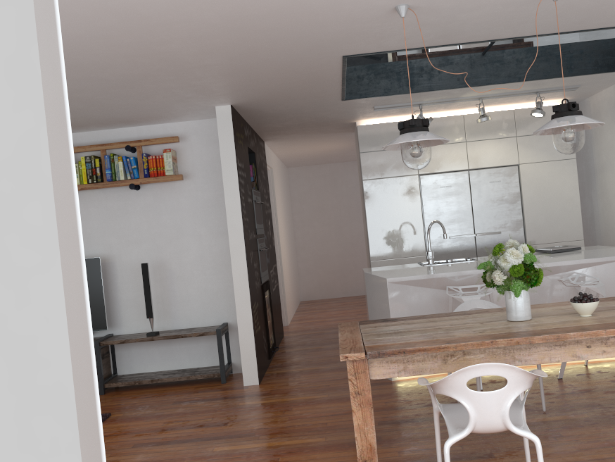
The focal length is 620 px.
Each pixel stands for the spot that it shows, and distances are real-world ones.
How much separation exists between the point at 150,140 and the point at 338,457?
3.64m

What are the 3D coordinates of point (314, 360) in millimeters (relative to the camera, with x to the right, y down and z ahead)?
(77, 1319, 6368)

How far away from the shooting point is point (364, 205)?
7171mm

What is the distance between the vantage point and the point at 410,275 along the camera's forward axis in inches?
202

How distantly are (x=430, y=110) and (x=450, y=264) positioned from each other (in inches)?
82.6

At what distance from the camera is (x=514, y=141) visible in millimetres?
6940

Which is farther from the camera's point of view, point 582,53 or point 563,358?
point 582,53

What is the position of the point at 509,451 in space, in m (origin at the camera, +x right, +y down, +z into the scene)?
(1.12, 1.23, 3.43)

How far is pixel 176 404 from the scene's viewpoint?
5.20 metres

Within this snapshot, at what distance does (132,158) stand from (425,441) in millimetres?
3834

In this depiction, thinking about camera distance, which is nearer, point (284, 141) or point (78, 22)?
point (78, 22)

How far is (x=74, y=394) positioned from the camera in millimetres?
1127

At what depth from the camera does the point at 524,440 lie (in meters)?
3.04

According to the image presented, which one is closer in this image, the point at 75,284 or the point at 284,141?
the point at 75,284

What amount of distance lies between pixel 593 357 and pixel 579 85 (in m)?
4.09

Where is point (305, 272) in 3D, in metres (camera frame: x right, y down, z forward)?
(-0.04, 0.78, 11.68)

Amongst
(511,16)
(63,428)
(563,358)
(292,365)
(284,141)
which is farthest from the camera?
(284,141)

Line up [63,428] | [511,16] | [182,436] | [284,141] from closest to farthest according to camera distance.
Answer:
1. [63,428]
2. [511,16]
3. [182,436]
4. [284,141]

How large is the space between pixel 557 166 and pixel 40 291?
6703 mm

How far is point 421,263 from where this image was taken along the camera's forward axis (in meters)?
5.82

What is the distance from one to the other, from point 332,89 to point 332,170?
632 cm

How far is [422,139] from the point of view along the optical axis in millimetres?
3238

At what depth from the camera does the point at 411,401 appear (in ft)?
15.1
